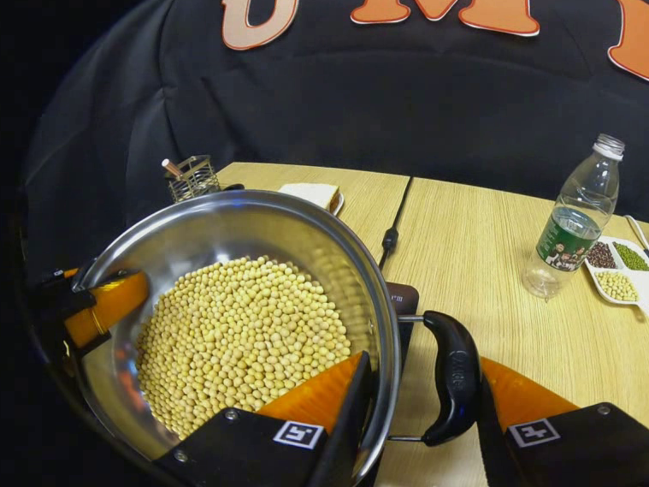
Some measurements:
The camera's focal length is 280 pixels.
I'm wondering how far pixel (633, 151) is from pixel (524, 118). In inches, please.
The 3D distance between pixel (524, 118) and pixel (633, 151) comes to 10.6 in.
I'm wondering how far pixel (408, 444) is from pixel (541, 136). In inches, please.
The 3D distance between pixel (541, 136) and pixel (408, 444) comes to 23.6 in.
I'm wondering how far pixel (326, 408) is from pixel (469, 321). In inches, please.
The 3D distance between pixel (469, 321) and pixel (326, 408) comes to 9.0 in.
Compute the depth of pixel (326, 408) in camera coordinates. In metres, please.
From the viewpoint of this photo, pixel (326, 408) is 0.089 m away.
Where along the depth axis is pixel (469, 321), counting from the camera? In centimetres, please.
The distance between the lens and pixel (469, 321) is 25.8 cm.
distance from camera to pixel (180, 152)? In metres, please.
Measured from the camera, pixel (180, 152) is 0.880 m away.
